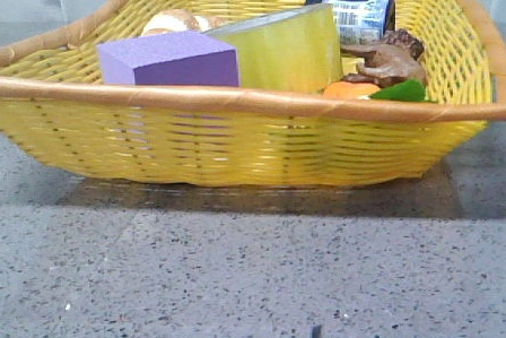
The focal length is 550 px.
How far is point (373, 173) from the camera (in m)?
0.301
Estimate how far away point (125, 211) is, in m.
0.303
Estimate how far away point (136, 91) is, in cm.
25.8
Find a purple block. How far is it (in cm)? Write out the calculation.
Pixel: (189, 58)
Opposite edges: (98, 56), (236, 59)
Size in pixels = sqrt((236 - 98)^2 + (59 - 56)^2) = 138 px
True size ≈ 7.9 cm
Depth = focal length * true size / size in pixels = 550 * 7.9 / 138 = 31.5 cm
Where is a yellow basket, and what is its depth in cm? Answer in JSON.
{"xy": [37, 88], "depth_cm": 26.3}
